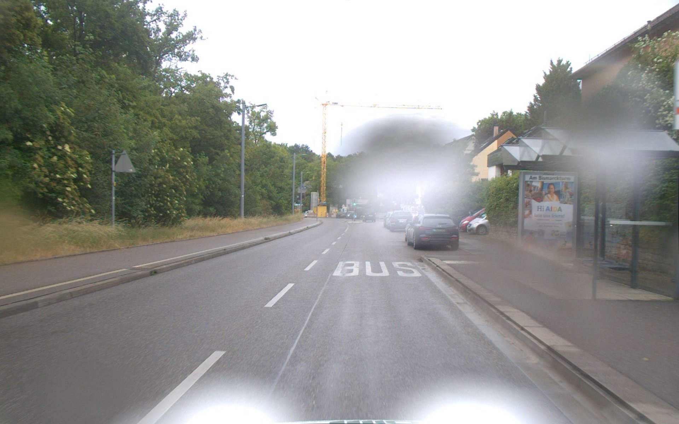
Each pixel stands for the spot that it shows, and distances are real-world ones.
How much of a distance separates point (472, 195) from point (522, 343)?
39869 millimetres

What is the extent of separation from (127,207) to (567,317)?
69.8ft

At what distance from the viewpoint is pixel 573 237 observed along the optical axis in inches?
537

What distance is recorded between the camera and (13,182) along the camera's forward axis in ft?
55.7

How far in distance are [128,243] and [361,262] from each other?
26.5 ft

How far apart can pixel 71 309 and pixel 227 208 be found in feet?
112

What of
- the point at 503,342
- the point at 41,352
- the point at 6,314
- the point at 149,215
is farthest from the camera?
the point at 149,215

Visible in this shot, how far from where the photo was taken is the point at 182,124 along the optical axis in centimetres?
3589

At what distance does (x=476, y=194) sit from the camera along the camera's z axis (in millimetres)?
45876

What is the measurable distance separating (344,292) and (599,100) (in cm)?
928

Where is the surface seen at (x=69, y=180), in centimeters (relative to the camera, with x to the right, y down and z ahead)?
(-877, -86, 1815)

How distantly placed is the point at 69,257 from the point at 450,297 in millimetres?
10117

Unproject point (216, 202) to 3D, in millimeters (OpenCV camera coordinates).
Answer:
(-9453, -398, 41995)

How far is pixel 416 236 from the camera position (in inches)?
959

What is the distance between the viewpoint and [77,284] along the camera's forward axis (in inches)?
402

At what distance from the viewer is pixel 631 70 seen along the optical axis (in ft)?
54.9

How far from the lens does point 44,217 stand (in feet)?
59.9

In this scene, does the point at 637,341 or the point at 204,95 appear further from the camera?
the point at 204,95

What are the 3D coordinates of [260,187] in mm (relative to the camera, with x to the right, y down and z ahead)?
(-8894, -2114, 59846)

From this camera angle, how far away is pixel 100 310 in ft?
27.3

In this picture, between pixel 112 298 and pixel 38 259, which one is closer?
pixel 112 298

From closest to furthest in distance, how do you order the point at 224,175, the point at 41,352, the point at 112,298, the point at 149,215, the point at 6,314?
1. the point at 41,352
2. the point at 6,314
3. the point at 112,298
4. the point at 149,215
5. the point at 224,175

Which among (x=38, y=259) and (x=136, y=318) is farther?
(x=38, y=259)
